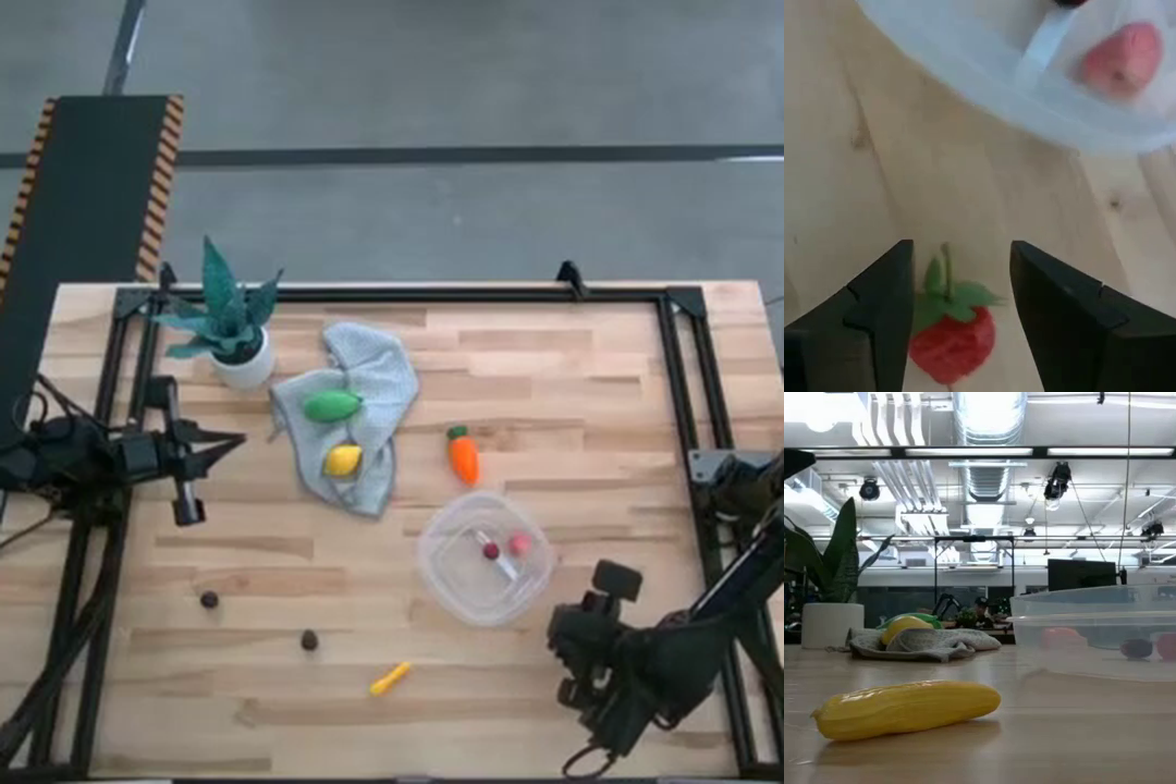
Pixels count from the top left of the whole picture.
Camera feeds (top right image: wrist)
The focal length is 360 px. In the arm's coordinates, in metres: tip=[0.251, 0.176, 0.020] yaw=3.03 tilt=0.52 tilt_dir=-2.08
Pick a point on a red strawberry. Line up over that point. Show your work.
Red strawberry: pixel (954, 334)
Going straight down, the gripper lands at: (942, 250)
Error right in the picture ≈ -0.001 m
Error up in the picture ≈ -0.028 m
Picture right, in the arm's axes = (cos(yaw), sin(yaw)) = (cos(3.03), sin(3.03)) = (-0.994, 0.111)
Picture up, in the arm's axes = (-sin(yaw), cos(yaw)) = (-0.111, -0.994)
Move = error right × picture right + error up × picture up = -0.001 × (-0.994, 0.111) + (-0.028) × (-0.111, -0.994) = (0.004, 0.028) m
Goal = tip + move = (0.251, 0.176) + (0.004, 0.028) = (0.255, 0.204) m
Length of the move = √(0.004² + 0.028²) = 0.028 m
Lined up to begin with (within 0.02 m)? 0.028 ≥ 0.02, so no
